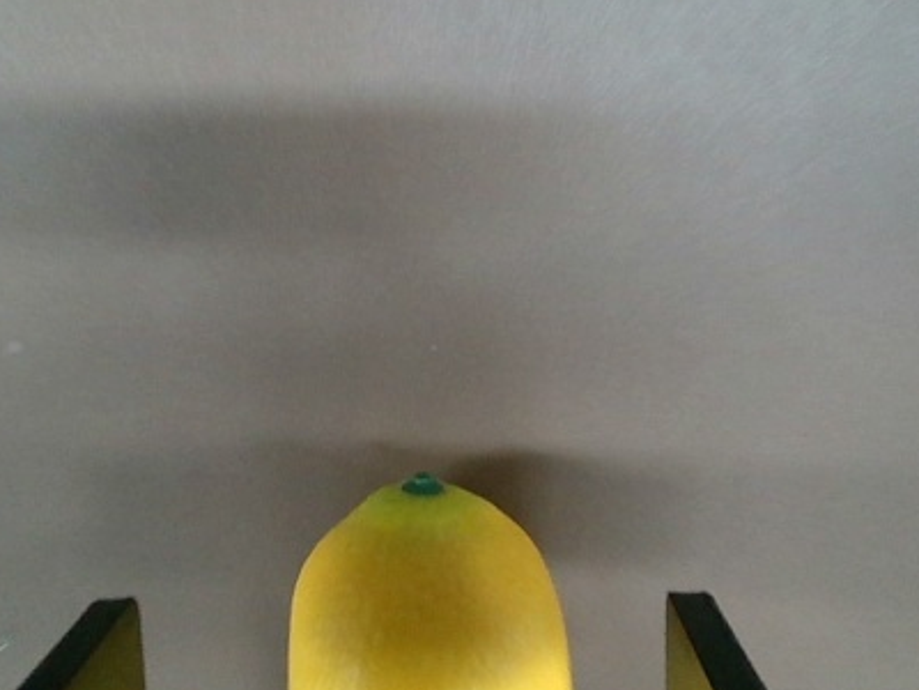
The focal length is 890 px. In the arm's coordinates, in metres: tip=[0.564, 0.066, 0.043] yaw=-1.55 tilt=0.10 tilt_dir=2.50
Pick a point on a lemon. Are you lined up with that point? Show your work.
Lemon: at (428, 649)
Where the gripper would land: (404, 610)
Gap right in the image: about 0.006 m
Gap up in the image: about -0.001 m
Image right, in the arm's axes = (cos(yaw), sin(yaw)) = (cos(-1.55), sin(-1.55)) = (0.021, -1.000)
Image up, in the arm's axes = (-sin(yaw), cos(yaw)) = (1.000, 0.021)
Move = gap right * image right + gap up * image up = 0.006 * (0.021, -1.000) + (-0.001) * (1.000, 0.021) = (-0.001, -0.006) m
New position = tip + move = (0.564, 0.066) + (-0.001, -0.006) = (0.563, 0.060) m
Distance to move = sqrt((-0.001)^2 + (-0.006)^2) = 0.006 m
Lined up (within 0.02 m)? 0.006 < 0.02, so yes
